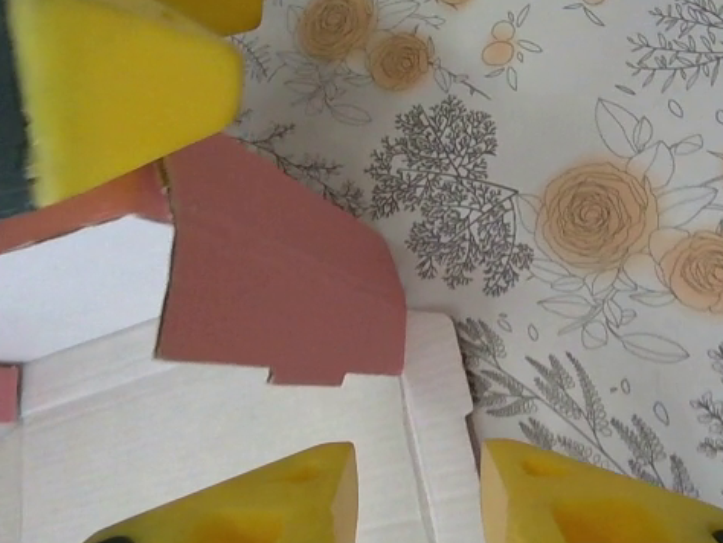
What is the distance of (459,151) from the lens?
0.754 ft

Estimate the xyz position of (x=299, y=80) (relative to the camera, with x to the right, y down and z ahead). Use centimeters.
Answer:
(-2.8, -8.7, 27.0)

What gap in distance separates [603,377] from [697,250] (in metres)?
0.052

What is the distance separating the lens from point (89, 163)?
9.6cm

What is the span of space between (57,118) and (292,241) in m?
0.071

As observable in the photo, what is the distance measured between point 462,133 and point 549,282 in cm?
6.9

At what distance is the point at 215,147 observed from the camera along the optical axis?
0.454ft

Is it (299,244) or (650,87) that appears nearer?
(299,244)

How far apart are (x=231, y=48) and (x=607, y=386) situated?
15.5 centimetres

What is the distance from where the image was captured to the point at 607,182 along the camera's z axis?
203 millimetres

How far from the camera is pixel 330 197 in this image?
0.820 ft

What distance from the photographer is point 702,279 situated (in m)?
0.185

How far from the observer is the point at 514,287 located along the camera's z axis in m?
0.211

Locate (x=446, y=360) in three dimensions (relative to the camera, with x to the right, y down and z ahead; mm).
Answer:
(31, 32, 216)

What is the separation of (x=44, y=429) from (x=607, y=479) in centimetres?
28.2

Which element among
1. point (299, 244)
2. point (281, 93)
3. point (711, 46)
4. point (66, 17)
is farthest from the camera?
point (281, 93)

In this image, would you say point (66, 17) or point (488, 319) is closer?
point (66, 17)

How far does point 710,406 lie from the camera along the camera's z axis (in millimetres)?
178

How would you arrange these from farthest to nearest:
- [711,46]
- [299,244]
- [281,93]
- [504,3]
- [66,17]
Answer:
1. [281,93]
2. [504,3]
3. [711,46]
4. [299,244]
5. [66,17]

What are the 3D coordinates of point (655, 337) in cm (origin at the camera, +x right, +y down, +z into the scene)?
(9.6, 2.2, 18.8)

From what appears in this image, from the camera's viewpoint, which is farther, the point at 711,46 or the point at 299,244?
the point at 711,46

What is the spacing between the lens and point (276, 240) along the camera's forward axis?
0.485 feet
